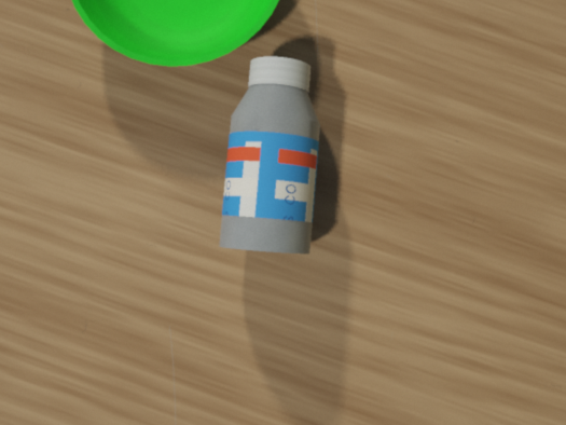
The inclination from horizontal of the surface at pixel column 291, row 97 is 36°.
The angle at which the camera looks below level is 87°.
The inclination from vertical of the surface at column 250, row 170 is 68°.
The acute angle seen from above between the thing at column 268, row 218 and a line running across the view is 85°.
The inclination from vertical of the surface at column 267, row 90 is 61°.
